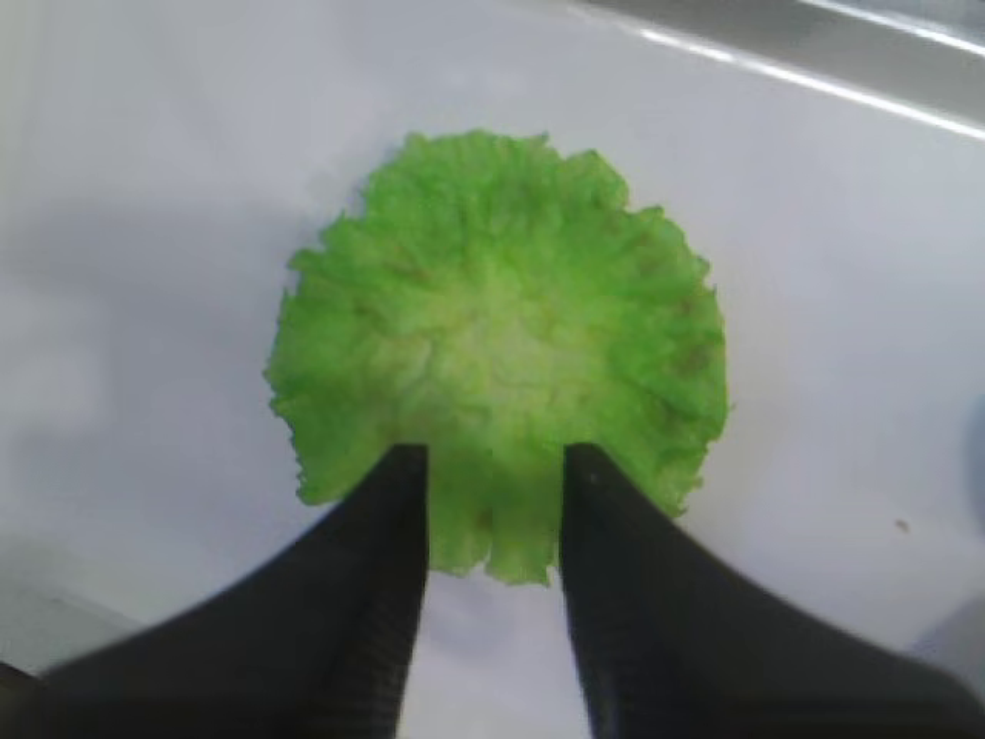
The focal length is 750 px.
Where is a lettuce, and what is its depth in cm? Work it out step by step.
Position in the image: (494, 319)
Endpoints: (280, 308), (727, 404)
Apparent size = √((727 - 280)² + (404 - 308)²) = 457 px
Physical size ≈ 11.8 cm
Distance = focal length · physical size / apparent size = 750 · 11.8 / 457 = 19.4 cm
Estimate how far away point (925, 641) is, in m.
0.21
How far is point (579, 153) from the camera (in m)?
0.19
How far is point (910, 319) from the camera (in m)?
0.20
